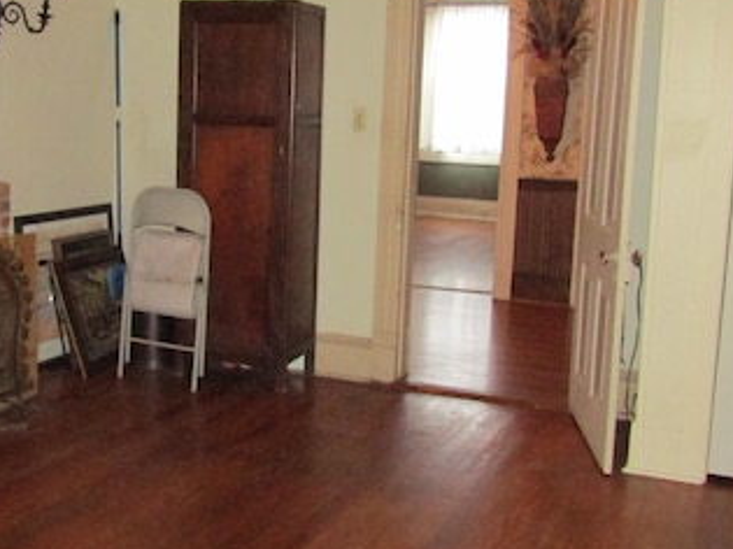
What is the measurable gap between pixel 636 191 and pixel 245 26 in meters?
2.09

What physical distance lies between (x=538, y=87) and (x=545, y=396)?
370cm

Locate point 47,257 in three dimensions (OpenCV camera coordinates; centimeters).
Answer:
(-169, -9, 523)

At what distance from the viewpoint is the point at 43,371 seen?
526cm

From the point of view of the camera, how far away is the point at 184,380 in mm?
5327

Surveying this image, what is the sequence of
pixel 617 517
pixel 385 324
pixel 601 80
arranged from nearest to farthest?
pixel 617 517 < pixel 601 80 < pixel 385 324

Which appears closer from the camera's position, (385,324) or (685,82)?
(685,82)

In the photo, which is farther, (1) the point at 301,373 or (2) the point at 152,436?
(1) the point at 301,373

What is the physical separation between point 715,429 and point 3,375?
10.1 ft

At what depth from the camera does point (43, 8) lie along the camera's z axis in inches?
201

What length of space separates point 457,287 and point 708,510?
177 inches

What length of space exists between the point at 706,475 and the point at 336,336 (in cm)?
208

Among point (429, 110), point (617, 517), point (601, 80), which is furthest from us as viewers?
point (429, 110)

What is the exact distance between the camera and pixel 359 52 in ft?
17.6

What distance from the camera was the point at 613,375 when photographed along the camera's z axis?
164 inches

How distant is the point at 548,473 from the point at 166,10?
3.33 meters

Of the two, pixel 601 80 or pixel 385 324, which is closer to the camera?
pixel 601 80

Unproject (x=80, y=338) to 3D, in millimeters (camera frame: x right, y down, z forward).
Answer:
(-1516, 339, 5235)

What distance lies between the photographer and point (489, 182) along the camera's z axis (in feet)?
40.8

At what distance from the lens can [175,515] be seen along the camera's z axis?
11.9 ft

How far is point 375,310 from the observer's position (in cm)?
549

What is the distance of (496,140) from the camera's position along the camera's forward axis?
12.4 metres

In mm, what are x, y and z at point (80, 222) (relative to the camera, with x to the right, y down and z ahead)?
(-1610, -294, 5552)
